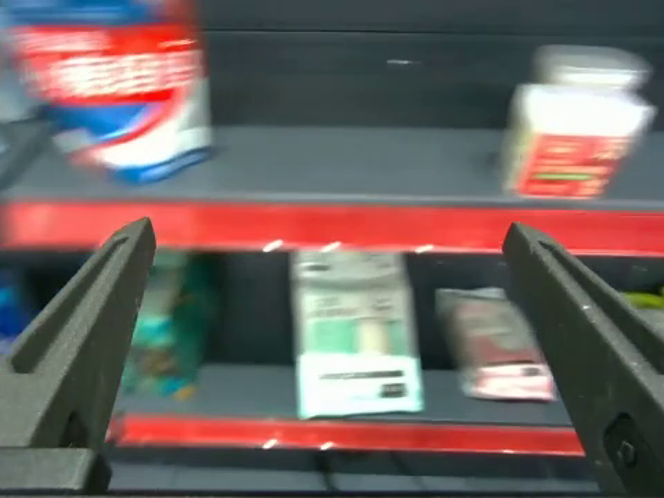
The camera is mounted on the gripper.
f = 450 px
does the point at 621,388 sit closer to the lens than the point at 401,440 does

Yep

Estimate depth: the point at 558,173. Give it in inches.

15.8 in

What's the range from the camera to the point at 522,109? Give it in inches.

15.9 in

So how far away from us is the point at 473,157 in this picture? Give it in inches.

18.6 in

Of the point at 29,222 and the point at 264,97, which lies nearer to the camera?

The point at 29,222

